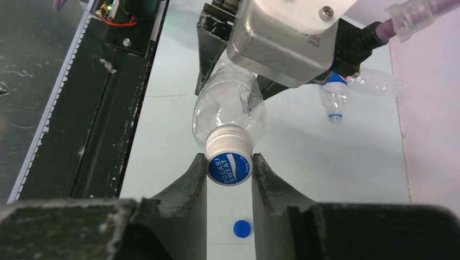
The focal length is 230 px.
<question>Suppose someone insists the blue cap at (x=242, y=227) is not farther from the camera than the bottle at (x=229, y=120). Are they wrong or right?</question>
<answer>wrong</answer>
<question>Reading the image from its top edge downward, does the bottle at (x=229, y=120) come after the blue cap at (x=242, y=227)?</question>
<answer>no</answer>
<question>A robot must accept the correct claim about distance to the camera. Which does it accept: the bottle at (x=229, y=120) is nearer or the blue cap at (x=242, y=227) is nearer?</question>
<answer>the bottle is nearer</answer>
